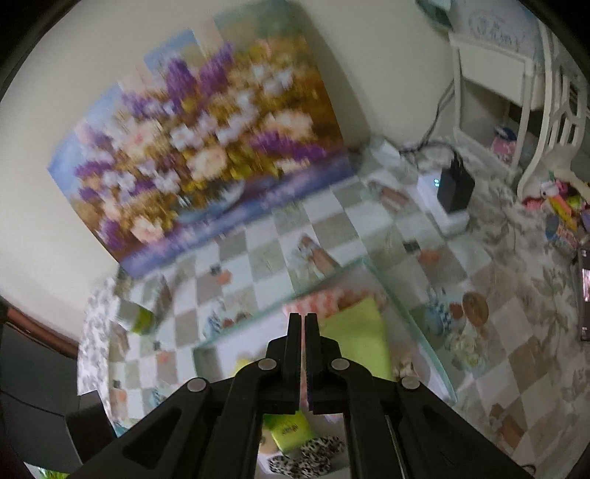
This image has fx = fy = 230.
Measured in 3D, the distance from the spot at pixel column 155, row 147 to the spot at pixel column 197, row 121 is 9 cm.
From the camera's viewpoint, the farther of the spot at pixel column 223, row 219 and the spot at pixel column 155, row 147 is the spot at pixel column 223, row 219.
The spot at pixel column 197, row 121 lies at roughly 31 cm from the camera.
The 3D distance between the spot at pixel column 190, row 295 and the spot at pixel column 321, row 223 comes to 29 cm.
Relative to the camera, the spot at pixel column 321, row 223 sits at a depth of 39 cm.
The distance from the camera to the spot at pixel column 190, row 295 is 41 cm.
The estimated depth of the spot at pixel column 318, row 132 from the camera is 36 cm.
